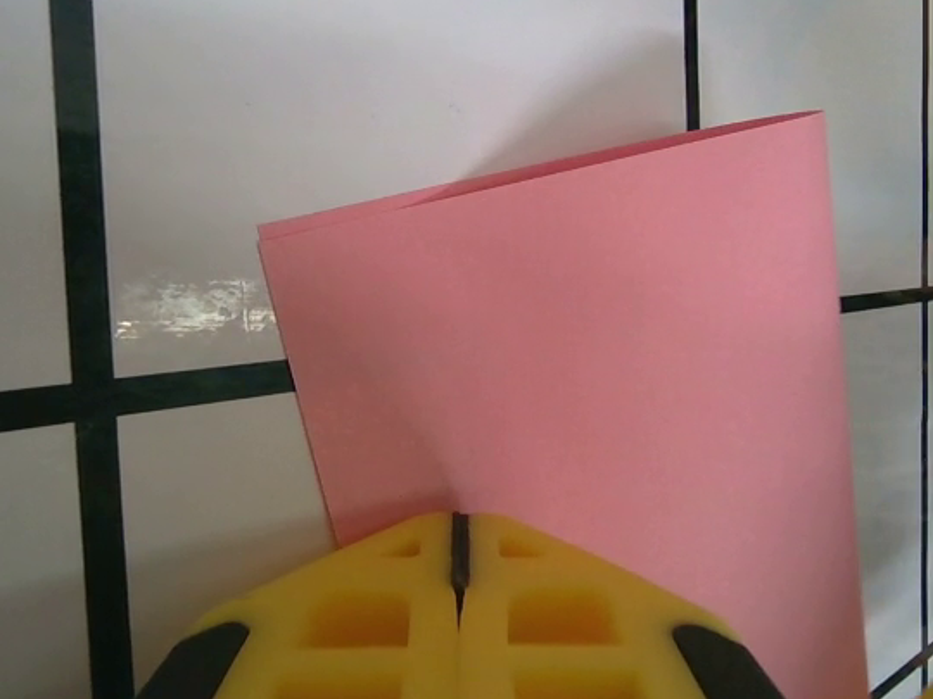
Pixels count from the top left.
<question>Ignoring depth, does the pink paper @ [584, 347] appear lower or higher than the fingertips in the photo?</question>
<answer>In the photo, the pink paper @ [584, 347] appears higher than the fingertips.</answer>
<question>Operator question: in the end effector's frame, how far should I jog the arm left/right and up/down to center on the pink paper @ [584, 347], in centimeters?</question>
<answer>You'd move 2 cm to the right and 2 cm up.</answer>
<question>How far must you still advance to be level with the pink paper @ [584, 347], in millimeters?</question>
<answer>About 16 mm.</answer>
